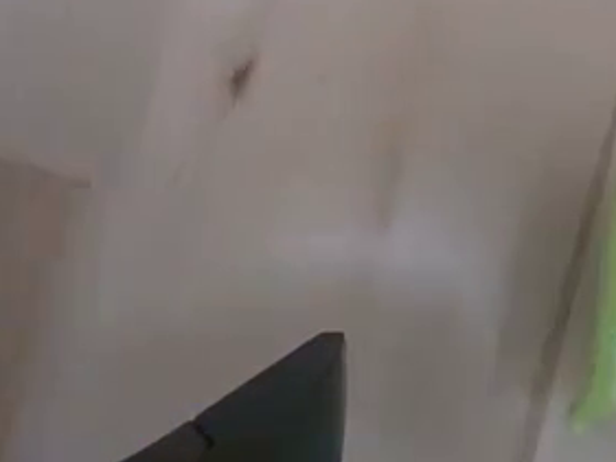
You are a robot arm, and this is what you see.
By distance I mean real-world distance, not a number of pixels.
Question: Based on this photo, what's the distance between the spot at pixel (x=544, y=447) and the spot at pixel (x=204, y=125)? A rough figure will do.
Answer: 9 cm

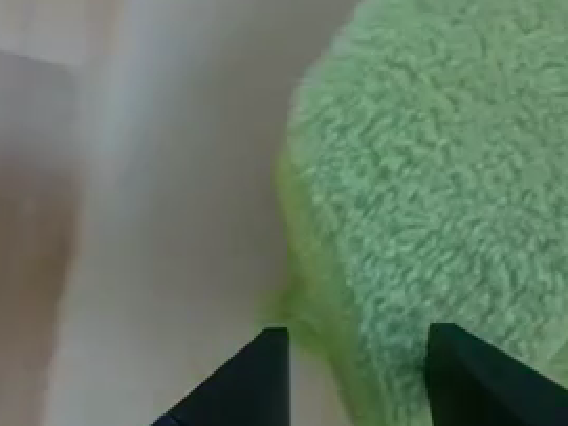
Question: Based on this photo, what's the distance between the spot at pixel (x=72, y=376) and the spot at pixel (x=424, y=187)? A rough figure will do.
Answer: 8 cm

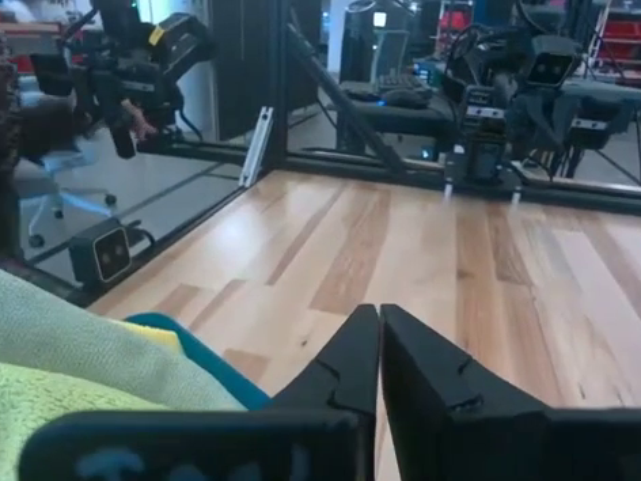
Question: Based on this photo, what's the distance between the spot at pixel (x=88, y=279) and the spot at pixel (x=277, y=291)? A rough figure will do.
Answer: 17 cm

